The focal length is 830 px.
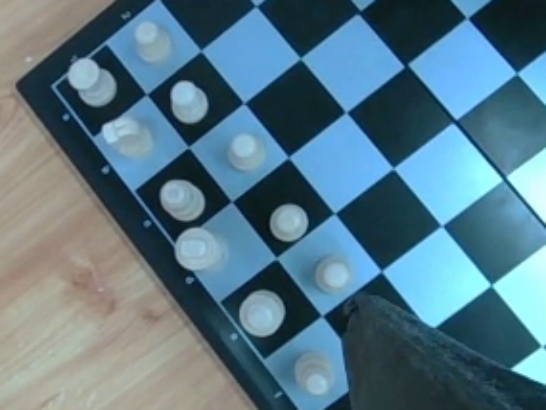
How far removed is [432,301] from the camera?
36.9 centimetres

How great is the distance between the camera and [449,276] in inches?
14.54

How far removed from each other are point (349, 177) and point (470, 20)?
8.5cm

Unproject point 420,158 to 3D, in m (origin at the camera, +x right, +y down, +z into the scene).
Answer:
(0.061, -0.020, 0.374)

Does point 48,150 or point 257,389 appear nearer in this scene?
point 257,389

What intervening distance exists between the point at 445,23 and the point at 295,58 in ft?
0.212

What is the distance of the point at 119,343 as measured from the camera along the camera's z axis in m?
0.386

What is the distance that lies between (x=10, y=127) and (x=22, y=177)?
26 millimetres

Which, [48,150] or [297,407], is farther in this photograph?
[48,150]

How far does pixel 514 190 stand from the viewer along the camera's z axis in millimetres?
372

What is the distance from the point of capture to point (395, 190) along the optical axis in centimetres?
37.3

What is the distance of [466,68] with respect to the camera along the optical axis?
14.83 inches

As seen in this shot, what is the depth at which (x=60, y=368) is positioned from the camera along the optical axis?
385 millimetres

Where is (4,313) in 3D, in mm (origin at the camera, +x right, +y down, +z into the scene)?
(-130, 53, 388)

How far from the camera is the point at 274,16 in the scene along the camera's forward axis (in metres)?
0.381

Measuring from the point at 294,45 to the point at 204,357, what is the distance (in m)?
0.148

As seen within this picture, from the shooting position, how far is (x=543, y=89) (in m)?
0.375

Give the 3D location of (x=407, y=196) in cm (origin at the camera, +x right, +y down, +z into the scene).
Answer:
(5.5, -0.4, 37.2)

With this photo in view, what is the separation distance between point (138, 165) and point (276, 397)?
120 millimetres

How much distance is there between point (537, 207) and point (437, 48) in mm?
79
